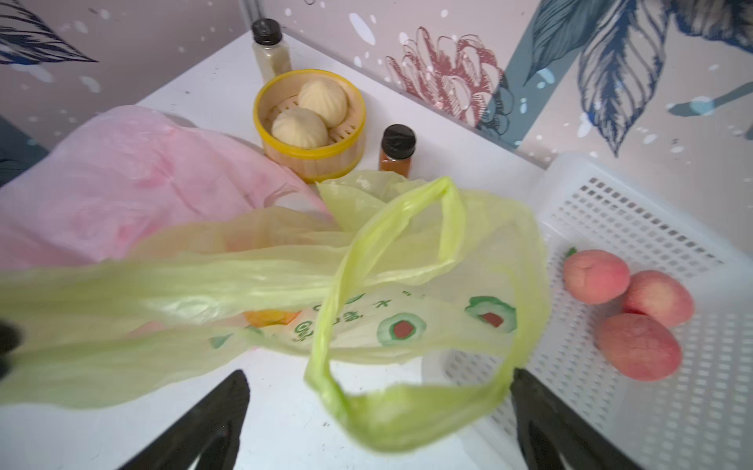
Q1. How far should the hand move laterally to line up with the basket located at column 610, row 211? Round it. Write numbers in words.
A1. Thirty-one centimetres right

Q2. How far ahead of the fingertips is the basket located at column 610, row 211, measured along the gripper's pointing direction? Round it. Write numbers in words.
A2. Twenty-seven centimetres

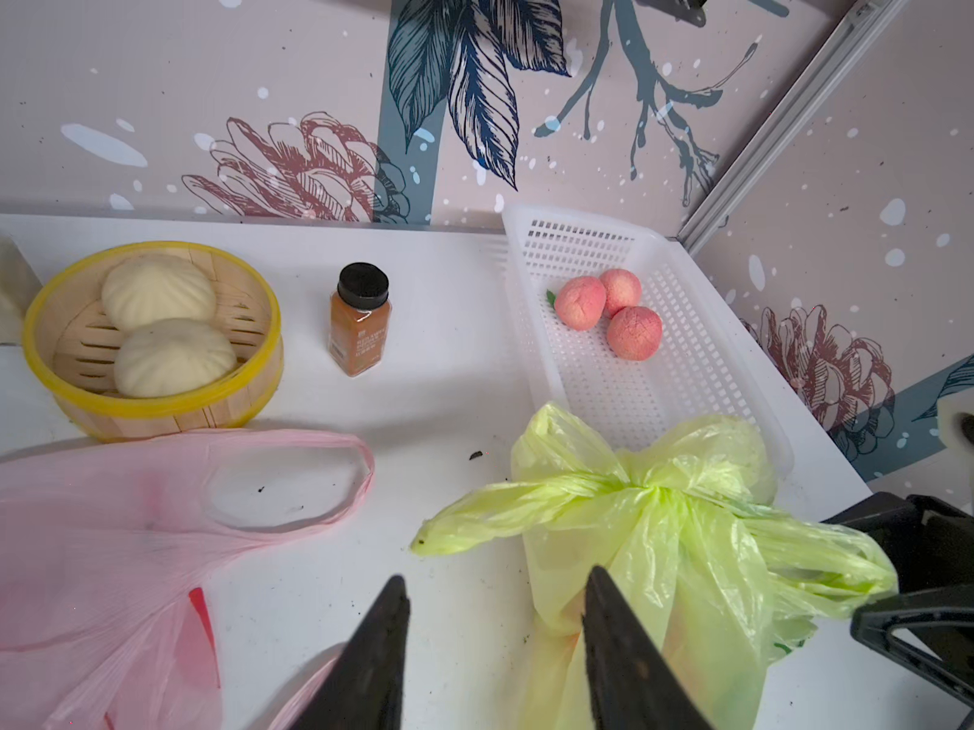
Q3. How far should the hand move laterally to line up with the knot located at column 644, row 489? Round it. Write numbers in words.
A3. Seven centimetres right

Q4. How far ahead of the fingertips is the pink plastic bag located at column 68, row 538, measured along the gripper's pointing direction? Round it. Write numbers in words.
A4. Twelve centimetres

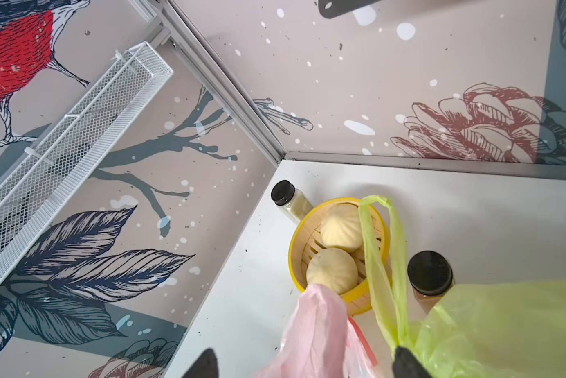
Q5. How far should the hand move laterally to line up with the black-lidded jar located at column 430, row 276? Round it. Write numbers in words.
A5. Thirteen centimetres right

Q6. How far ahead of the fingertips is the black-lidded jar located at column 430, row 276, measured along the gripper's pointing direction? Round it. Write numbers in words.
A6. Seventeen centimetres

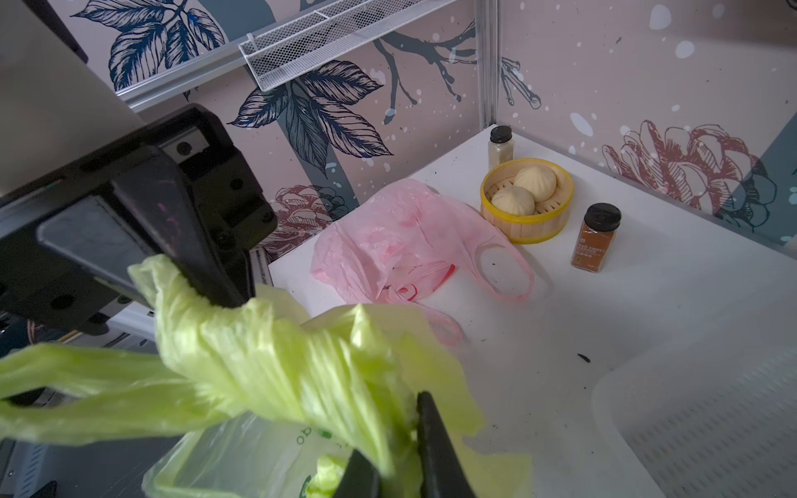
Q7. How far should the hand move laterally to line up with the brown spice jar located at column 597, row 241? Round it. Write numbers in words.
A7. Twenty-nine centimetres right

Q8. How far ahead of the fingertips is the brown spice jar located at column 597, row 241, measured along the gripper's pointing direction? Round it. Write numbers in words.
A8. Thirty-one centimetres

